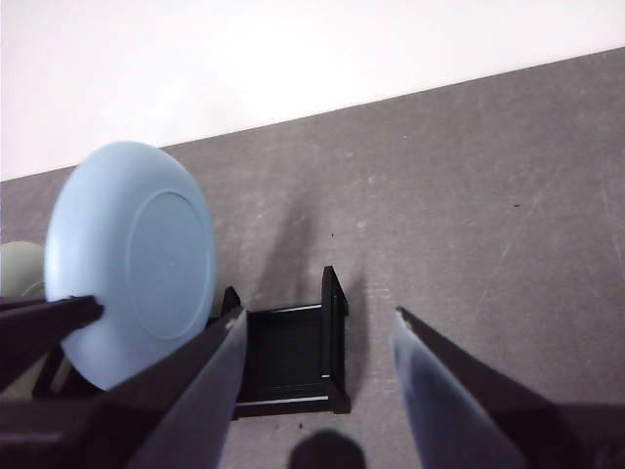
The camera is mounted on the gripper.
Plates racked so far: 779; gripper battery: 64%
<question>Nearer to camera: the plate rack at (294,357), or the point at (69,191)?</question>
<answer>the point at (69,191)</answer>
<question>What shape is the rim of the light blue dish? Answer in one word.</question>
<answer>Round</answer>
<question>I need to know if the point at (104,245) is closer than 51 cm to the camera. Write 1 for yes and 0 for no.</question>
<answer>1</answer>
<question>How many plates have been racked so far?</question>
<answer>So far, 779 plates have been racked.</answer>
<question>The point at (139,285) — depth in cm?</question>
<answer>about 29.0 cm</answer>
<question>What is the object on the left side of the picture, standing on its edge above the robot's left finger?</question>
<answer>A light blue plate</answer>
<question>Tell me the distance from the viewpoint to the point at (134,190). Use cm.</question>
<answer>about 29.4 cm</answer>
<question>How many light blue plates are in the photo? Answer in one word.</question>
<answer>One</answer>
